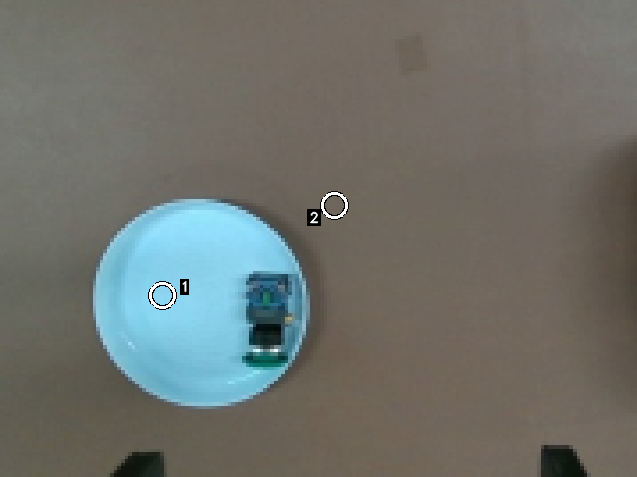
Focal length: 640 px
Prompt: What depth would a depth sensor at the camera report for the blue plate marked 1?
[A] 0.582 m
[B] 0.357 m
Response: A

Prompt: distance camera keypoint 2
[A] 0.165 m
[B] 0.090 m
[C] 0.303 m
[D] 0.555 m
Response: D

